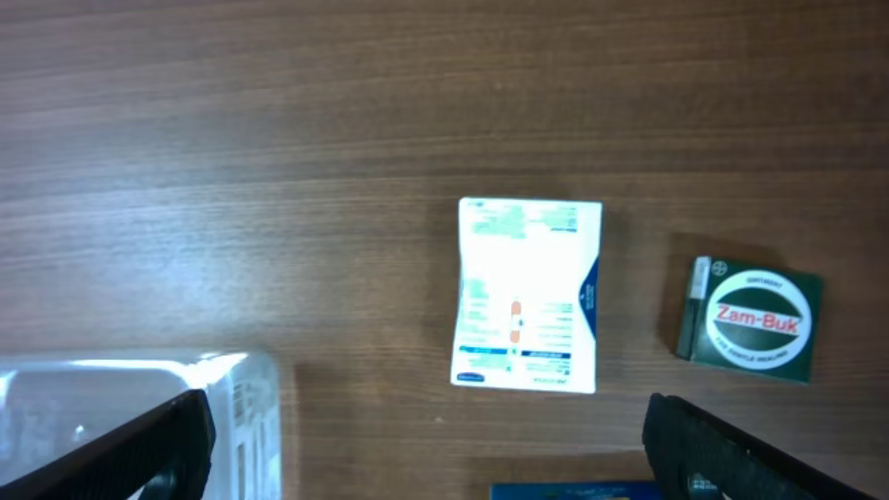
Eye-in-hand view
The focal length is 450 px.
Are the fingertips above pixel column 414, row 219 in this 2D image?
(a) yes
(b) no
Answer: (b) no
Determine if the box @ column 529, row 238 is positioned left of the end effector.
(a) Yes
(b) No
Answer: (b) No
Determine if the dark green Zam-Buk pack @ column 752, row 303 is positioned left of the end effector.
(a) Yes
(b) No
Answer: (b) No
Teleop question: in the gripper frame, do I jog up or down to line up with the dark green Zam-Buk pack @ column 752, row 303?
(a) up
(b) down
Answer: (b) down
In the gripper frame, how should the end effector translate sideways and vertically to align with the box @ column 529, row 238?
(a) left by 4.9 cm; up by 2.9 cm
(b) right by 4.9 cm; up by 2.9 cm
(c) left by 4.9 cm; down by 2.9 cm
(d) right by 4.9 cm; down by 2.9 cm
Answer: (d) right by 4.9 cm; down by 2.9 cm
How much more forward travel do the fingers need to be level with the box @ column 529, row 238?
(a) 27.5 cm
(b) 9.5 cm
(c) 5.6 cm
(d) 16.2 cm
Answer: (d) 16.2 cm
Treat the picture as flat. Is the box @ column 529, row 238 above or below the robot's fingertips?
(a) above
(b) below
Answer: (a) above
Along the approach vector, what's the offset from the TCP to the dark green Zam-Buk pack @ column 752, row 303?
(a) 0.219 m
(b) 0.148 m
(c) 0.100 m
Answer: (b) 0.148 m
